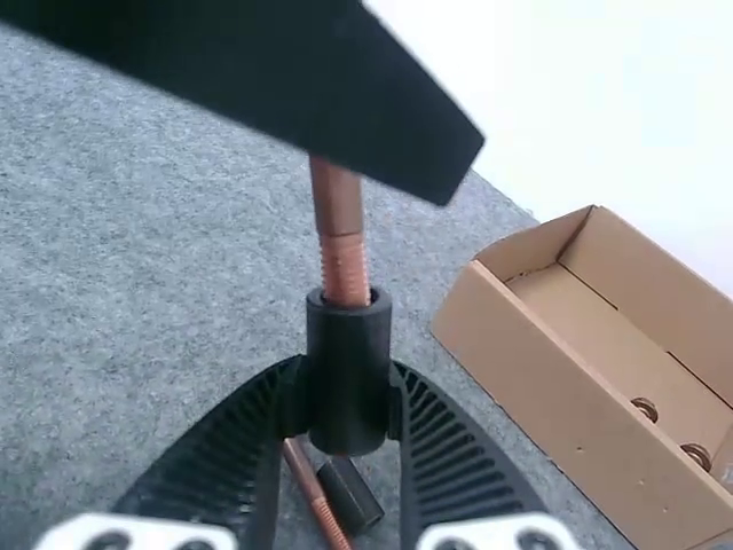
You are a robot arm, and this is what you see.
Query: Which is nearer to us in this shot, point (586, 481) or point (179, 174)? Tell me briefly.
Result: It's point (586, 481).
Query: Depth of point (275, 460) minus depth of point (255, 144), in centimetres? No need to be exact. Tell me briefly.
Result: Looks like -35 cm.
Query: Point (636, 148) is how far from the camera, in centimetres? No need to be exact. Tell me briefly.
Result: Approximately 44 cm.
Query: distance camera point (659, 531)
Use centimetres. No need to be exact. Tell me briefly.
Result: It's about 27 cm away.
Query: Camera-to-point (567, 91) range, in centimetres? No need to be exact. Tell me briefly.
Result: Point (567, 91) sits about 46 cm away.
